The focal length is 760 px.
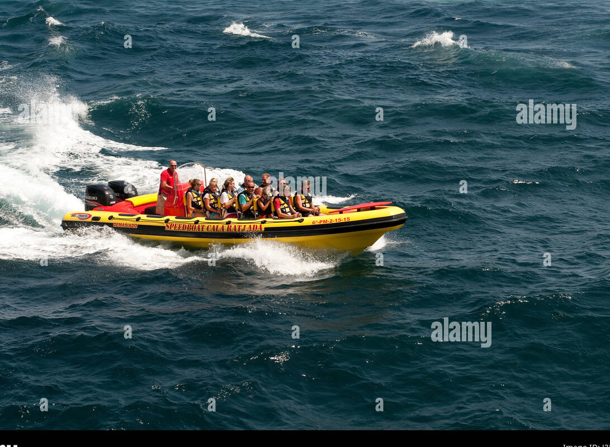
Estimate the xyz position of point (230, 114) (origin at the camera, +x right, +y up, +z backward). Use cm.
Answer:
(-307, 452, -3138)

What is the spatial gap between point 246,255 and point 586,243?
930 cm

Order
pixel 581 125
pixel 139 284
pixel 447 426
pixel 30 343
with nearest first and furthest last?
pixel 447 426, pixel 30 343, pixel 139 284, pixel 581 125

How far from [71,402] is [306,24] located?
33.3m

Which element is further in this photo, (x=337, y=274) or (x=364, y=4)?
(x=364, y=4)

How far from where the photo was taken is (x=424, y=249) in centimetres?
2111

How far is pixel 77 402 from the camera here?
1438 cm

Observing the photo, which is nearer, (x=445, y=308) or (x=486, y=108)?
(x=445, y=308)

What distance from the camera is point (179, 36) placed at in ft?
138

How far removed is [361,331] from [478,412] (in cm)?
357

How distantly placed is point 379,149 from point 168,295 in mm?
11977

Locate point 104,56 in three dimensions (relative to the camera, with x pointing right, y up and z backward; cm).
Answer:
(-1034, 860, -3902)

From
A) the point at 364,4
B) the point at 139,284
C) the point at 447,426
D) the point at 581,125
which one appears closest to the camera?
the point at 447,426

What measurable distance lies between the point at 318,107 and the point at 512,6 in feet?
68.7

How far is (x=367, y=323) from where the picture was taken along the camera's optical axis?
1739cm

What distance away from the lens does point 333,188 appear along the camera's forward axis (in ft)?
81.7

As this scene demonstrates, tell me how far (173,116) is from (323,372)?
18.2m

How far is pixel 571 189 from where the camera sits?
80.7ft

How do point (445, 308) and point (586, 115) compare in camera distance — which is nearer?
point (445, 308)

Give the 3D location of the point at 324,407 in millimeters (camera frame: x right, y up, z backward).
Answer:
(359, -3487, -14474)

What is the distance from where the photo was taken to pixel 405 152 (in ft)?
91.0

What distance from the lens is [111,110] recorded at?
31.8m

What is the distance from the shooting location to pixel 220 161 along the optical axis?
27.1m
